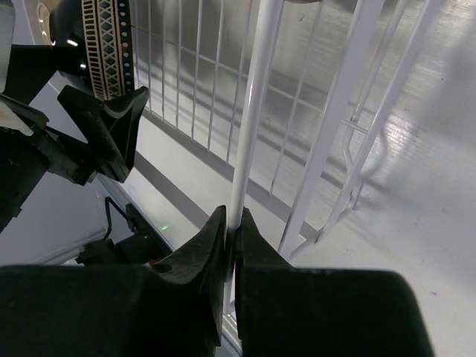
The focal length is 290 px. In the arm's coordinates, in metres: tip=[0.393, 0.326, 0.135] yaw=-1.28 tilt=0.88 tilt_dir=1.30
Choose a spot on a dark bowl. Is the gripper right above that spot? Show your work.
Dark bowl: pixel (90, 30)
Going straight down, the gripper lands at: (349, 154)
Error right in the image ~ -0.172 m
Error up in the image ~ 0.088 m
Image right, in the arm's axes = (cos(yaw), sin(yaw)) = (cos(-1.28), sin(-1.28)) = (0.287, -0.958)
Image up, in the arm's axes = (-sin(yaw), cos(yaw)) = (0.958, 0.287)
Move = error right * image right + error up * image up = -0.172 * (0.287, -0.958) + 0.088 * (0.958, 0.287) = (0.035, 0.190) m
New position = tip + move = (0.393, 0.326) + (0.035, 0.190) = (0.428, 0.516) m
Length of the move = sqrt(0.035**2 + 0.190**2) = 0.193 m
Lined up (within 0.02 m)? 0.193 >= 0.02, so no
